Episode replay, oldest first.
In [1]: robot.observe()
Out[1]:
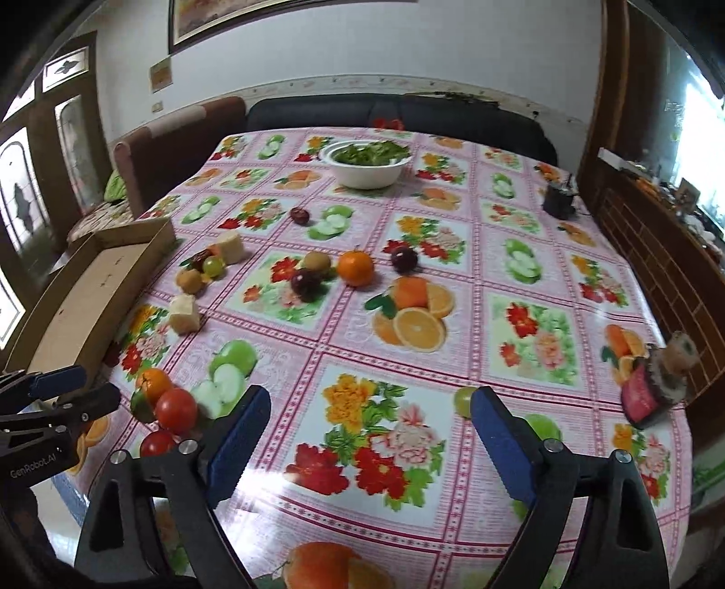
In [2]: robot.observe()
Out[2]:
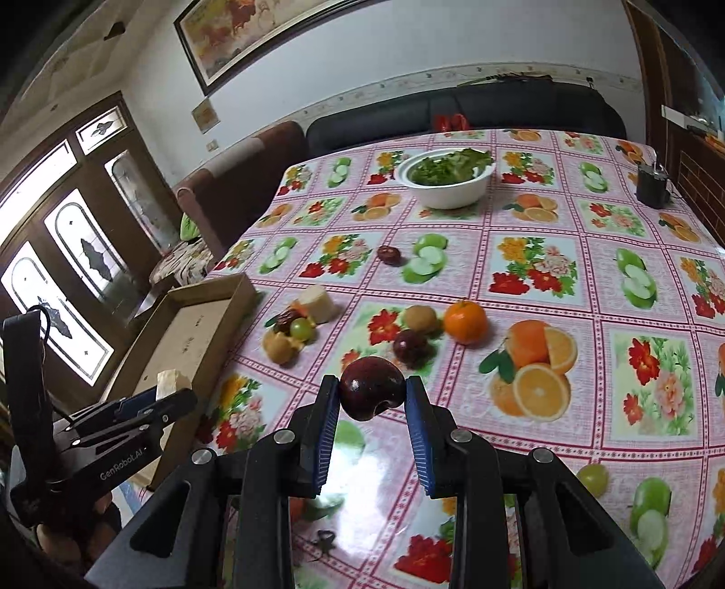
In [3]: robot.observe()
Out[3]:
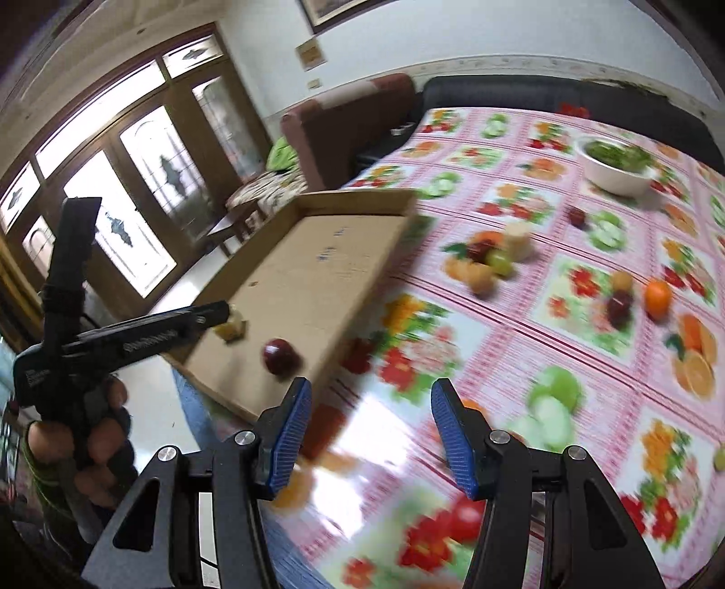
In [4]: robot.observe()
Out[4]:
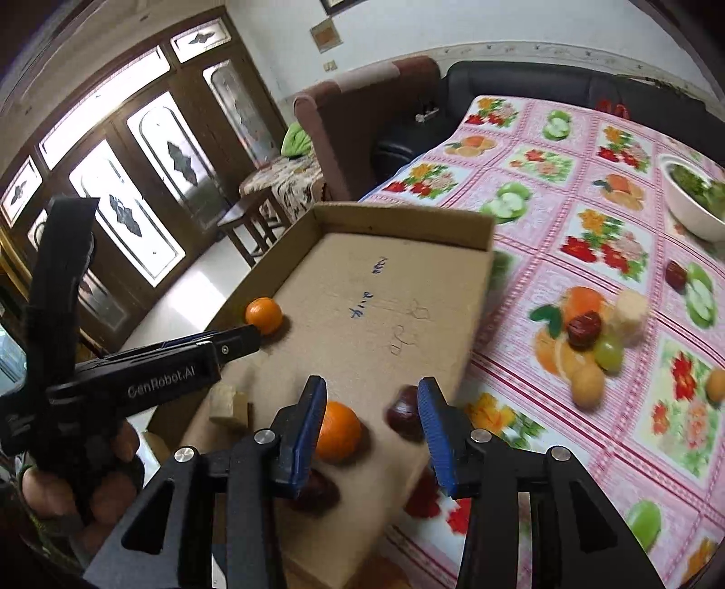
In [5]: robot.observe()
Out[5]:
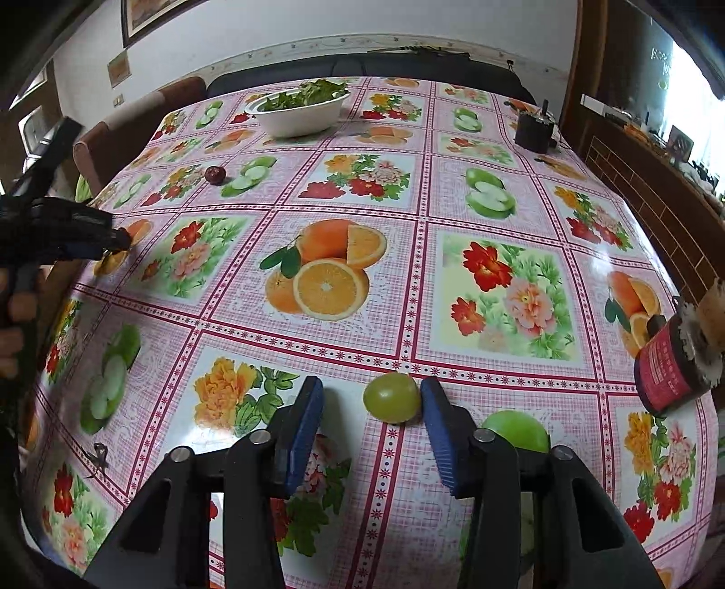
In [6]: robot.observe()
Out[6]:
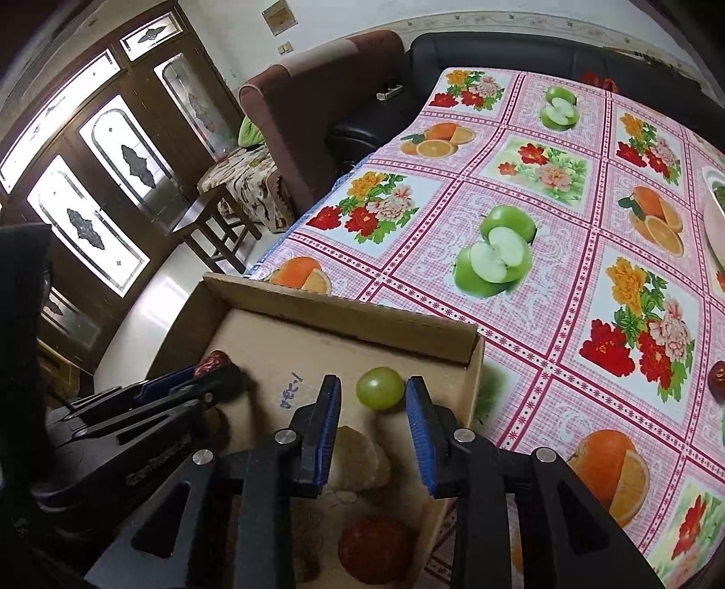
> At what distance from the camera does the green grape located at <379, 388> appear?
130 millimeters.
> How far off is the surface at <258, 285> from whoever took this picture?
166 millimeters.
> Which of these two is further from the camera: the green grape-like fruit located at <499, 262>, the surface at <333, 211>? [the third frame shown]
The surface at <333, 211>.
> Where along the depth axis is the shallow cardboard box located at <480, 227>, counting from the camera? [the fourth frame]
220 millimeters.
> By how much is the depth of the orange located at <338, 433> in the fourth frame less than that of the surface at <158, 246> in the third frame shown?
2149 millimeters.
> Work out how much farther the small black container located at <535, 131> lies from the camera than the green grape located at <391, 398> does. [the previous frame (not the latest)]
183 millimeters.
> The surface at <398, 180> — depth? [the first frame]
448 millimeters.
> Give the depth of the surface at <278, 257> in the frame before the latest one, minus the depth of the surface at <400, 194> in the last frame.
-51 millimeters.
